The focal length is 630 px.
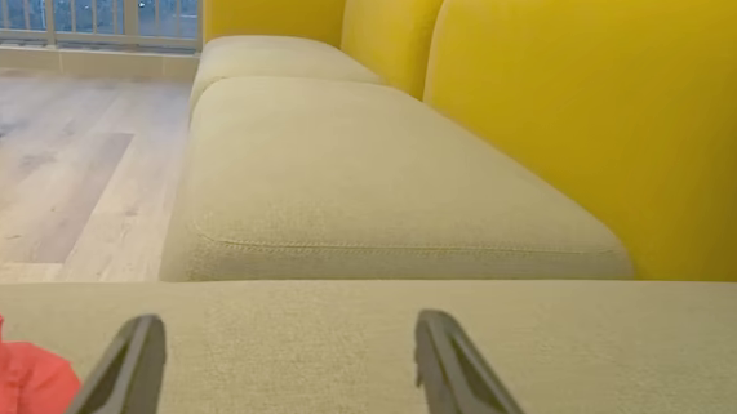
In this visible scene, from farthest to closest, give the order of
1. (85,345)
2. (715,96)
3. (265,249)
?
(715,96) > (265,249) > (85,345)

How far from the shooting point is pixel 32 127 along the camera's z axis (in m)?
2.388

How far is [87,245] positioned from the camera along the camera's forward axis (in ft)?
4.611

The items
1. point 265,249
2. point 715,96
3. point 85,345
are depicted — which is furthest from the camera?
point 715,96

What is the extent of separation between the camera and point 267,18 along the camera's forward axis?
9.448ft

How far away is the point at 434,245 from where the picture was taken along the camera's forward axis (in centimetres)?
73.4

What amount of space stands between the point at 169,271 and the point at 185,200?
4.91 inches

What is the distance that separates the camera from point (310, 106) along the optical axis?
4.258 ft

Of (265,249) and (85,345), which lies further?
(265,249)

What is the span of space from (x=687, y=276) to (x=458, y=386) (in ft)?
2.618

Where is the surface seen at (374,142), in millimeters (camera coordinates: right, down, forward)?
(8, -102, 1043)

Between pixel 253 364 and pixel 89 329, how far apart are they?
4.85 inches

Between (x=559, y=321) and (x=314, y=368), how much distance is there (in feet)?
0.661

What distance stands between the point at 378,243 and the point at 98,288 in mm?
331

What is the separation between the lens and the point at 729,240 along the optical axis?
76.6 cm

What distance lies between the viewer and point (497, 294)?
526mm

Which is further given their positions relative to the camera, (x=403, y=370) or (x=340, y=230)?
(x=340, y=230)

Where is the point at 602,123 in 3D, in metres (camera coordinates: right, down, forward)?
(0.327, -0.116, 0.957)

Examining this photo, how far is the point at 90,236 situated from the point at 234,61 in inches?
31.47

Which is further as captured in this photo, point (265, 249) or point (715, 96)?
point (715, 96)

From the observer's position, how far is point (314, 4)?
287.8 cm

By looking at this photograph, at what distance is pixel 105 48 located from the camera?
383.2 cm

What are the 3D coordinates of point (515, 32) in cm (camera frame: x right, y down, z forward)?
(27.1, -32.4, 126.9)
